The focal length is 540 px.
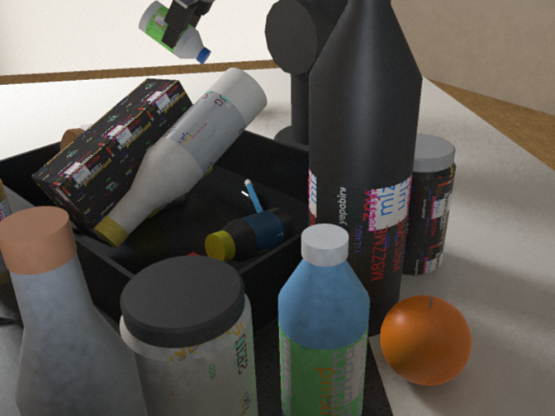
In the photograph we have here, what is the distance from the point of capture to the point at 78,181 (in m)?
0.543

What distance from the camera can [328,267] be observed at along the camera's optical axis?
0.340 m

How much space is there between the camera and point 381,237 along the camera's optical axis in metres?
0.447

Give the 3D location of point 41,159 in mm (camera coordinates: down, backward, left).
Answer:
(-63, -720, 309)

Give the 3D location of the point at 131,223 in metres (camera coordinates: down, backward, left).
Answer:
(0.015, -0.548, 0.146)

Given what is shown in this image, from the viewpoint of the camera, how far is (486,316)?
1.705 feet

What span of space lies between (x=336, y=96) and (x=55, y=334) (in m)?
0.245

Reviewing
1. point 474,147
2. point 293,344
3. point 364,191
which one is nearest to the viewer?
point 293,344

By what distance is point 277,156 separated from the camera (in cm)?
72.3

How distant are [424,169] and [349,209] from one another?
0.400ft

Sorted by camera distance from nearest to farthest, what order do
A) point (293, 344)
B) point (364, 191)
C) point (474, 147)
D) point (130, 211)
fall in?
1. point (293, 344)
2. point (364, 191)
3. point (130, 211)
4. point (474, 147)

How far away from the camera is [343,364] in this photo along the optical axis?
1.179ft

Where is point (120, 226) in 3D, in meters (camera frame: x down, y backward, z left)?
(0.018, -0.541, 0.155)

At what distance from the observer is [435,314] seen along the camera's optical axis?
425mm

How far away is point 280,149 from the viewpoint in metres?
0.714

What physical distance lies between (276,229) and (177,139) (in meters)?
0.138

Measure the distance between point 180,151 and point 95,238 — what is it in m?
0.141

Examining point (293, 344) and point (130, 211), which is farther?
point (130, 211)

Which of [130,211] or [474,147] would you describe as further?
[474,147]

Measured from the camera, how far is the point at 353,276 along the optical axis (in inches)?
13.98

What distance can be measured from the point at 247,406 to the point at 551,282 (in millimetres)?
375

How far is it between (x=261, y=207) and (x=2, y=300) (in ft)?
0.991
